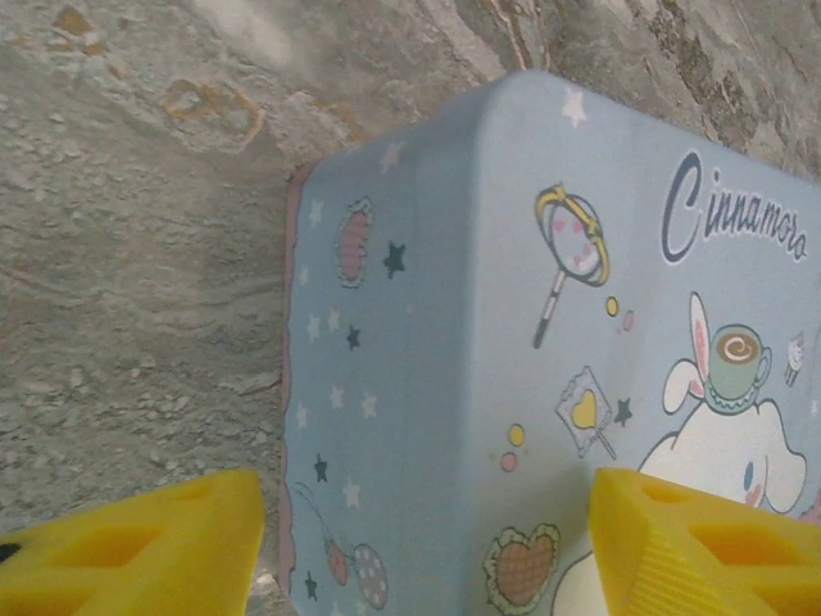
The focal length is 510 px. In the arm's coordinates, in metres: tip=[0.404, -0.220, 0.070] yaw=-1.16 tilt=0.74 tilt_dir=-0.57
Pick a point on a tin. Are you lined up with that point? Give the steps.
Tin: at (512, 385)
Where the gripper would land if lowered vertically: (423, 498)
Gap right in the picture ≈ 0.004 m
Gap up in the picture ≈ 0.023 m
Picture right, in the arm's axes = (cos(yaw), sin(yaw)) = (cos(-1.16), sin(-1.16)) = (0.399, -0.917)
Picture up, in the arm's axes = (-sin(yaw), cos(yaw)) = (0.917, 0.399)
Move = gap right × picture right + gap up × picture up = 0.004 × (0.399, -0.917) + 0.023 × (0.917, 0.399) = (0.023, 0.006) m
New position = tip + move = (0.404, -0.220) + (0.023, 0.006) = (0.427, -0.214) m
Length of the move = √(0.023² + 0.006²) = 0.024 m
Lined up (within 0.02 m)? 0.024 ≥ 0.02, so no
